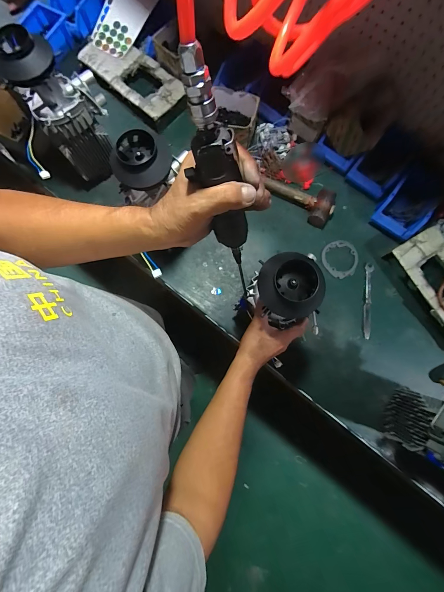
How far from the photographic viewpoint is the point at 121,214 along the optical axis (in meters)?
0.308

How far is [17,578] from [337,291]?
751 mm

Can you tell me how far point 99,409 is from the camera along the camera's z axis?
0.660 feet

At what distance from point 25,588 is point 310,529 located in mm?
1671

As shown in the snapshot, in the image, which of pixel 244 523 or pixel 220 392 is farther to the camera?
pixel 244 523

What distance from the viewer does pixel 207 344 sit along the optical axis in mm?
1431

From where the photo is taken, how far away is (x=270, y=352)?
0.492 m

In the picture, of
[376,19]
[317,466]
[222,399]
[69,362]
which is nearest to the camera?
[69,362]

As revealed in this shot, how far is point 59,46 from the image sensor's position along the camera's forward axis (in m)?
0.863

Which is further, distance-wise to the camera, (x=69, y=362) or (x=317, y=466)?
(x=317, y=466)

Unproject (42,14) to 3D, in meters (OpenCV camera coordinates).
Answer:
(-0.571, -0.894, 0.854)

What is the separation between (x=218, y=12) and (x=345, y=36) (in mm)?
423

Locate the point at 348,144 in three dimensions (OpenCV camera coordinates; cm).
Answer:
(33.6, -40.3, 71.3)

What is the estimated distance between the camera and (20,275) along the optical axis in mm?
224

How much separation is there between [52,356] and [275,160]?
2.546 feet

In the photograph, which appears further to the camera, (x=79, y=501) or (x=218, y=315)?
(x=218, y=315)

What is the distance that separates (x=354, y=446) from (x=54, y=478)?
1.237 m

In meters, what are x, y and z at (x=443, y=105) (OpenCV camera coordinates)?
(0.546, -0.468, 0.661)

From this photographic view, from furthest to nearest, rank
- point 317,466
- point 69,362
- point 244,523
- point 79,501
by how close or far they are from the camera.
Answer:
point 244,523 → point 317,466 → point 69,362 → point 79,501

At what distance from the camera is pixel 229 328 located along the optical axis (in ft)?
2.370

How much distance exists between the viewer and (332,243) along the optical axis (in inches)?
30.07

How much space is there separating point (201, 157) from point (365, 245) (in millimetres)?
678

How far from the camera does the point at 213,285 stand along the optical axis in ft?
2.443
